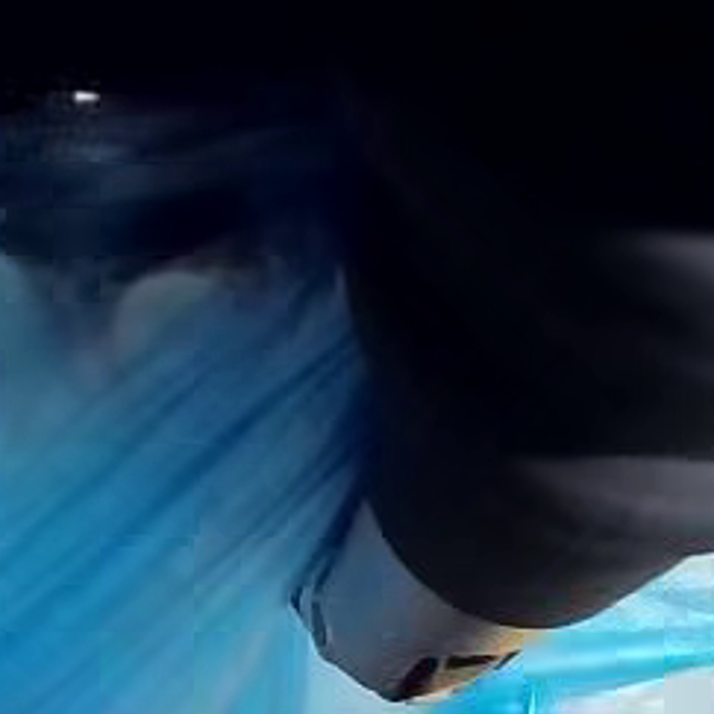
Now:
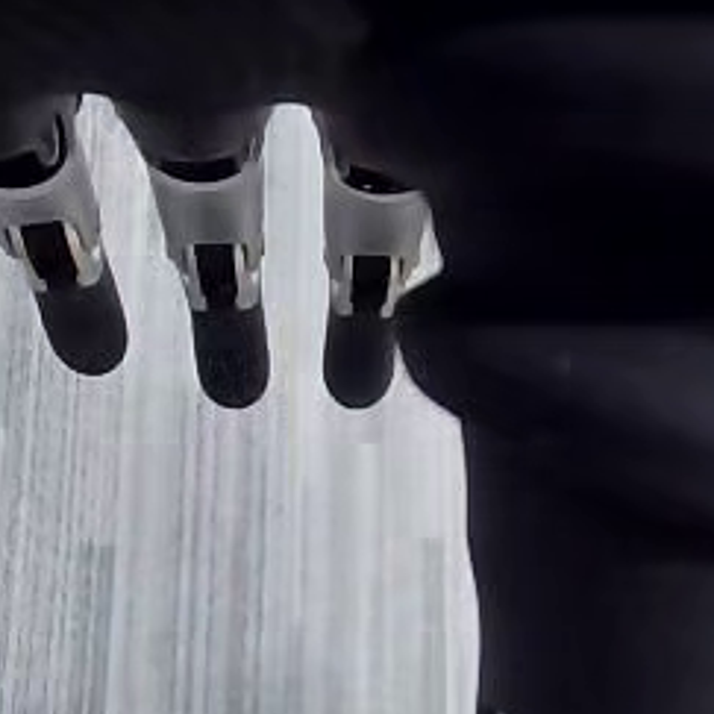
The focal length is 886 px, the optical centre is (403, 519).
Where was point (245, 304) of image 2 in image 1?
moved
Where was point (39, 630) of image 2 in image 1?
out of view
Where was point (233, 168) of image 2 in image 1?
moved
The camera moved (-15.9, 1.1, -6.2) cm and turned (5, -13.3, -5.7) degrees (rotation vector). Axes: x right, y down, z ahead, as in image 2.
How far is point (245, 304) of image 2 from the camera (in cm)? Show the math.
Same point in image 1: it moved, so can't triangulate
Estimated depth: about 16.3 cm
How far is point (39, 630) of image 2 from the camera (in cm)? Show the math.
Same point in image 1: out of view, so can't triangulate
Estimated depth: about 56.4 cm
